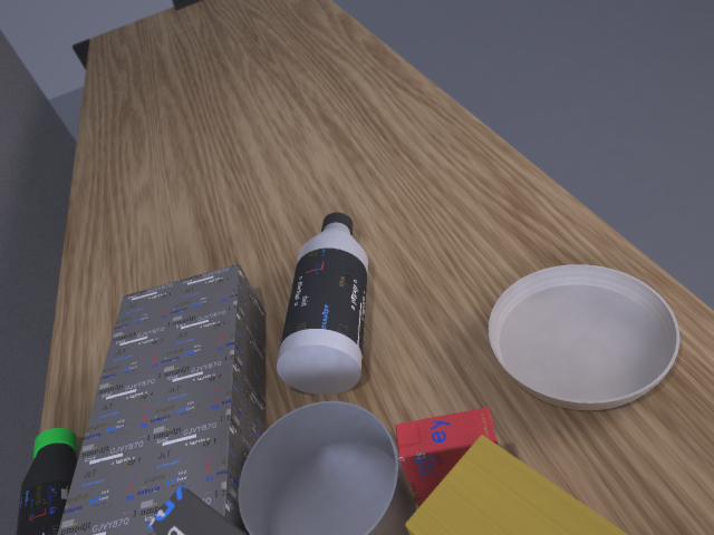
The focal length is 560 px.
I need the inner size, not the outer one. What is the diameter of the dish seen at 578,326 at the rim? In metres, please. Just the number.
0.125
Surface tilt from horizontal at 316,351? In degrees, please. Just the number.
90
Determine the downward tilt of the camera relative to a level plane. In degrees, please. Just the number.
41
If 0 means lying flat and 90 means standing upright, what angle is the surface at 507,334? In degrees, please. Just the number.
1
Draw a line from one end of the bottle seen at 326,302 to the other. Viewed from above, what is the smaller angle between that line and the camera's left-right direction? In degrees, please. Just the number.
87
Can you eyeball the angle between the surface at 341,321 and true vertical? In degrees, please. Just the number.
45
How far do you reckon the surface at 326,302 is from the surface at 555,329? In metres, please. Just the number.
0.177
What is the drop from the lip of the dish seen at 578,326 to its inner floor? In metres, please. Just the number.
0.016
